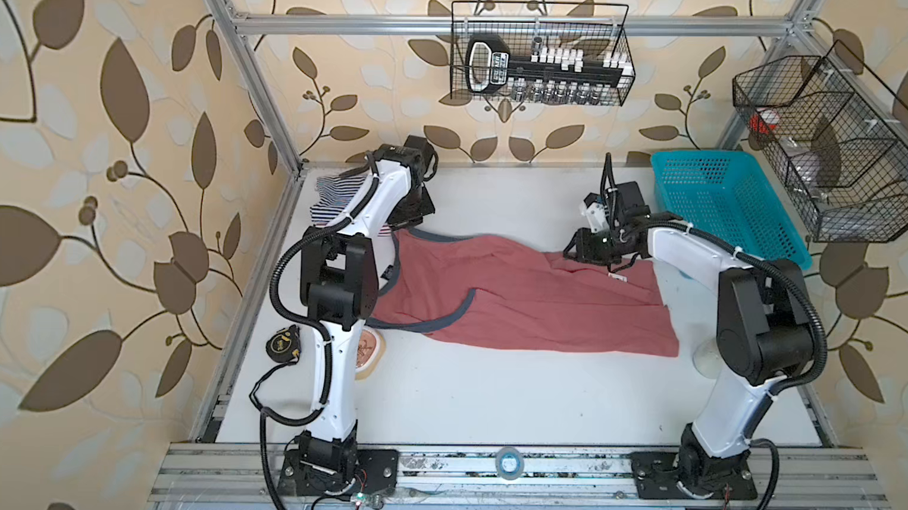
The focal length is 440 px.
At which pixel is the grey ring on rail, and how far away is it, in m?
(509, 462), 0.767 m
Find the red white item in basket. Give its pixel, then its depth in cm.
(769, 122), 89.9 cm
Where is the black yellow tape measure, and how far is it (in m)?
(285, 345), 0.875 m
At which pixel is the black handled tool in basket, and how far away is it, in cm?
(489, 63), 84.7 cm
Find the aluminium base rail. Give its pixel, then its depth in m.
(833, 509), 0.767 m
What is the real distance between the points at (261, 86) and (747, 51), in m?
1.14
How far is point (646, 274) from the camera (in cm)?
99.6
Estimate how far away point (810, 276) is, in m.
0.92
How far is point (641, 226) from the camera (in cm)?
70.2
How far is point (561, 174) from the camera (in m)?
1.21
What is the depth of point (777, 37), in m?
0.95
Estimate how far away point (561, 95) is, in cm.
89.5
